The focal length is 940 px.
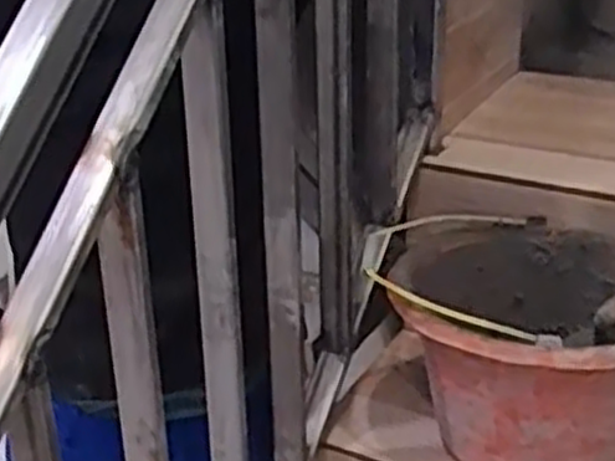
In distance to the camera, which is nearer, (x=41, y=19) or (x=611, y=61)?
(x=41, y=19)

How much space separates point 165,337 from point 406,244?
29.2cm

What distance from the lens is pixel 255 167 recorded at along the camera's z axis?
0.834 metres

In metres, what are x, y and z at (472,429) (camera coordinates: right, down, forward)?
(0.163, 0.197, 0.942)

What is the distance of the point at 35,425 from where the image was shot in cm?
59.3

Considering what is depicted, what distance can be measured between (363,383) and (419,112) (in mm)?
332

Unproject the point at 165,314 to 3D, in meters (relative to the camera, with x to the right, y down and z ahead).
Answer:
(-0.150, 0.089, 0.990)

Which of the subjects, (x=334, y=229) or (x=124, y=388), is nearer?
(x=124, y=388)

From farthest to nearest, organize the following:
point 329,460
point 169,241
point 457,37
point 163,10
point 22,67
point 457,37
point 329,460
point 169,241
point 163,10
point 22,67

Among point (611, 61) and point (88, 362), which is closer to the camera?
point (88, 362)

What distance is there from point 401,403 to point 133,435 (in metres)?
0.459

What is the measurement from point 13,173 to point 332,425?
1.979 ft

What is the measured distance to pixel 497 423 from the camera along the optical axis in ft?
2.995

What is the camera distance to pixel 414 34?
1113mm

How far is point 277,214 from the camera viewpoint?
2.867 feet

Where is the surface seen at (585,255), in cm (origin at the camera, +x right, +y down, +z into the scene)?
(30.9, 2.8, 106.6)

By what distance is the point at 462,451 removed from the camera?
994 mm

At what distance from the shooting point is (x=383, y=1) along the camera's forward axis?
3.403 ft

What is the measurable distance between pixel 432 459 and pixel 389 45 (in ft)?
1.502

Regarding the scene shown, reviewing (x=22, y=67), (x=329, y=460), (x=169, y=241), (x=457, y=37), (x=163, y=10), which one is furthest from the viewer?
(x=457, y=37)

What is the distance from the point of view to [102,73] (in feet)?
2.013

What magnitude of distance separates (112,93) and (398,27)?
509mm

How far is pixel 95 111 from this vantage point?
2.050ft
